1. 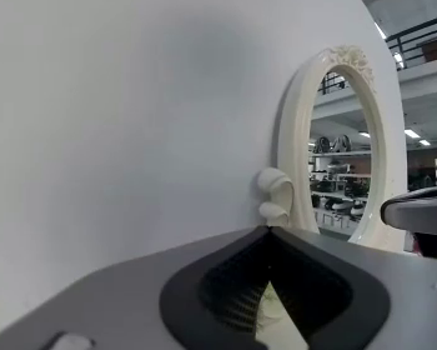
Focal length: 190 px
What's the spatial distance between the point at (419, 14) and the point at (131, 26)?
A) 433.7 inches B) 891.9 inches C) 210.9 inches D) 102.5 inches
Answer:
C)
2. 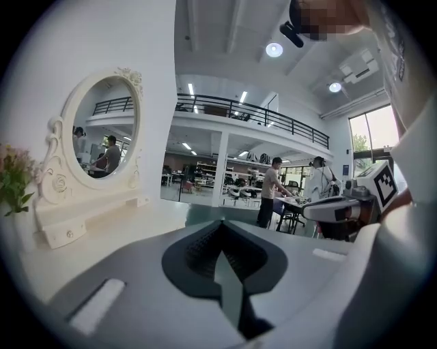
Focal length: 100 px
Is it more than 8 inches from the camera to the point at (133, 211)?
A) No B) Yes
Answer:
B)
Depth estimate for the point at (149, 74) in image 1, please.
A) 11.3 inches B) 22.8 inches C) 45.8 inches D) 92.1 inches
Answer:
A)
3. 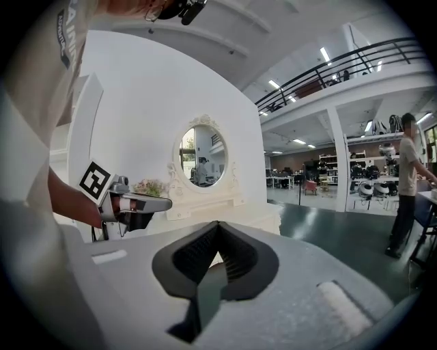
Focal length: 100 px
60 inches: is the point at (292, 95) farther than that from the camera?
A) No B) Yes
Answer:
B)
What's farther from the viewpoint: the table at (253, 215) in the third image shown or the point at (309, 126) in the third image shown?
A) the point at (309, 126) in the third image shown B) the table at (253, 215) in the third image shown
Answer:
A)
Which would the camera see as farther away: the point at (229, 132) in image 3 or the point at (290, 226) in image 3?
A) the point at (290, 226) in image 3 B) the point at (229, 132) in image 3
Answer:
A)
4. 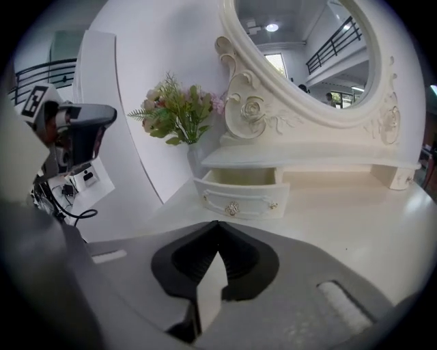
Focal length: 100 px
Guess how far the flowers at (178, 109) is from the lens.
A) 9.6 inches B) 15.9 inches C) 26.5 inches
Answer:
A)
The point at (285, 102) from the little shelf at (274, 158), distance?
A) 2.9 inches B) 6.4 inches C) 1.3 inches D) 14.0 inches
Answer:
B)
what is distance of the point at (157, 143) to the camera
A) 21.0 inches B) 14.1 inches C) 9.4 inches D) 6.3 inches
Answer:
A)
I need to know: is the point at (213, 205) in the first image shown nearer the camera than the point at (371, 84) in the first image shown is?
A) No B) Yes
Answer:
B)
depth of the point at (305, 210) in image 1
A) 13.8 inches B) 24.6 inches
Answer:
A)
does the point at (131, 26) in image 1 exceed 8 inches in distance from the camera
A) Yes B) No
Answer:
A)
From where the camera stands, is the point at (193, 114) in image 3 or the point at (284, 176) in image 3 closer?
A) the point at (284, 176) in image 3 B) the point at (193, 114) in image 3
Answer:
B)
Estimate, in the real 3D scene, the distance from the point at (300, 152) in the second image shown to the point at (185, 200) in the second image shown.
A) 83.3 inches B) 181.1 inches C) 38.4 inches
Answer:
B)
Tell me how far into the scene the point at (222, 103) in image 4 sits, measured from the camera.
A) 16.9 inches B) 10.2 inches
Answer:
B)
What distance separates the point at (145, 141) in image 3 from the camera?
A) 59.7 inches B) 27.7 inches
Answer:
B)
